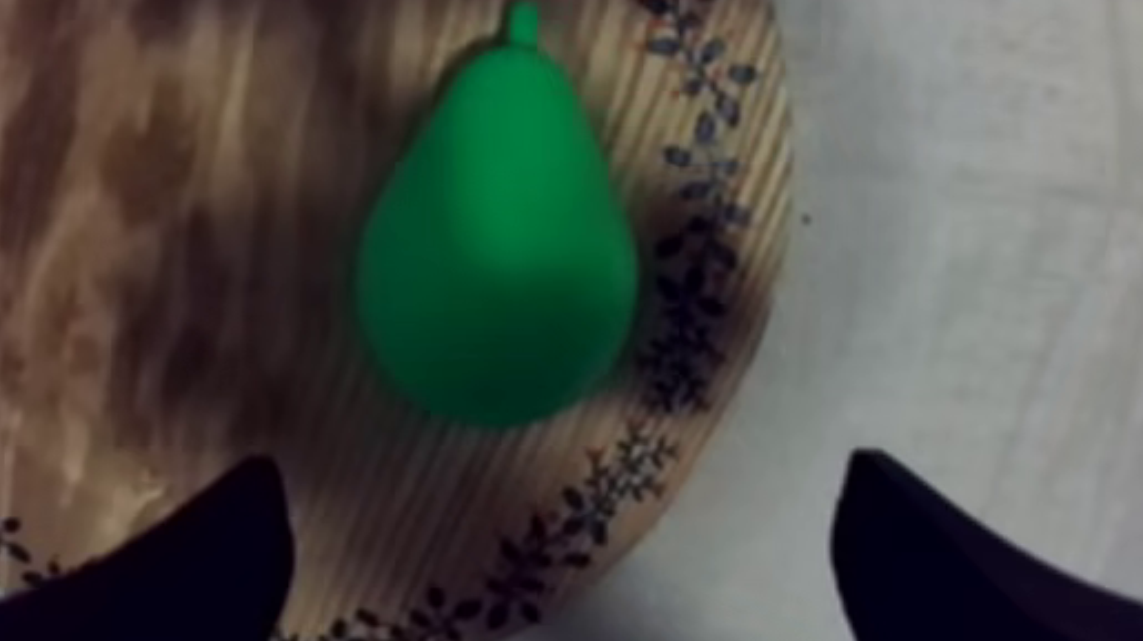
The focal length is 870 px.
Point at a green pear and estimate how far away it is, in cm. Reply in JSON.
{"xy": [498, 265], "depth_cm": 16.3}
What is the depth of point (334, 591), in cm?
23.0
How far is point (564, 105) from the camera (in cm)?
18.0
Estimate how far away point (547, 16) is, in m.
0.202
